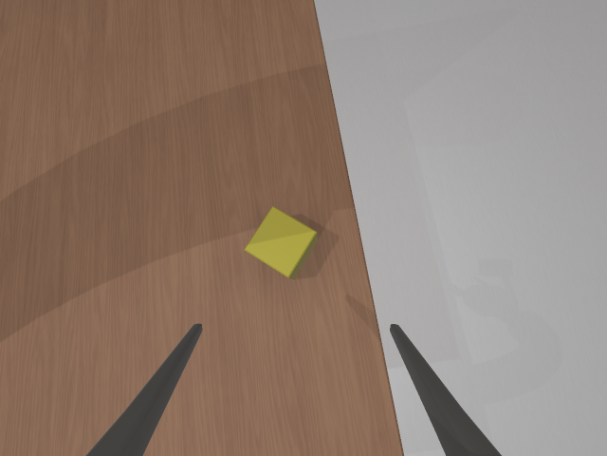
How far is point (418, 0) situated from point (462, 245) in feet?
4.302

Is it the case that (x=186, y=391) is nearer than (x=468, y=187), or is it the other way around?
(x=186, y=391)

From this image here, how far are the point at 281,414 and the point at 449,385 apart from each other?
108.3 centimetres

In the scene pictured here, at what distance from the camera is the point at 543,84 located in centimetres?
130.0

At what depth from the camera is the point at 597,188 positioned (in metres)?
1.177

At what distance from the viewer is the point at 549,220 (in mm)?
1160

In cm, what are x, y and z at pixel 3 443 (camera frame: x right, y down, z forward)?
(-27.8, 19.9, 25.4)

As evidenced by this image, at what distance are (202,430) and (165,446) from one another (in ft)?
0.116

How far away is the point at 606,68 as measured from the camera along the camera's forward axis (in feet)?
4.252

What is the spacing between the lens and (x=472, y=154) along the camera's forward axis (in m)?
1.246

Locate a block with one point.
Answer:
[283, 242]

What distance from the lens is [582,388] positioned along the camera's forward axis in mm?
1020

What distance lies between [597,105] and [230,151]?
1.785m

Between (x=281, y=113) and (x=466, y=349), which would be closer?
(x=281, y=113)

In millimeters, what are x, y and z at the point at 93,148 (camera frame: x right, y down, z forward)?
(-243, -92, 317)

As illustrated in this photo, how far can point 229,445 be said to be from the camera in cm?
24.2

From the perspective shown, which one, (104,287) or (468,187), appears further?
(468,187)

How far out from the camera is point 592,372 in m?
1.029
